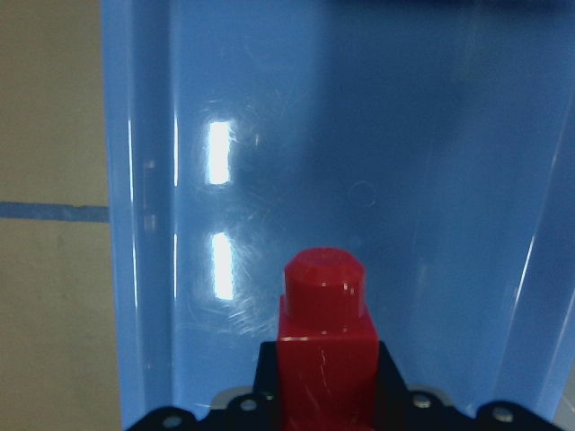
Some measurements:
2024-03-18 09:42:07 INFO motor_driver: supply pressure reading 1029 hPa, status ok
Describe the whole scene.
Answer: A shiny blue tray or bin fills most of the view, with bright light reflections on its bottom. To its left is a tan surface crossed by a dark blue-grey line. A red part with black pieces on both sides reaches in from the bottom edge.
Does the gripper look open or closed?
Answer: It looks closed
the spot near (x=323, y=332) vs the tray floor near (x=405, y=180), which is further away
Answer: My answer is the tray floor.
What depth would a depth sensor at the camera report for the spot at (x=296, y=370), in cm?
Answer: That's 13.2 cm.
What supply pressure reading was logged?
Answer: 1029 hPa
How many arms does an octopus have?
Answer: Eight
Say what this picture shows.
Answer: A view from above into a glossy blue container, with a red and black gripper at the bottom of the frame.
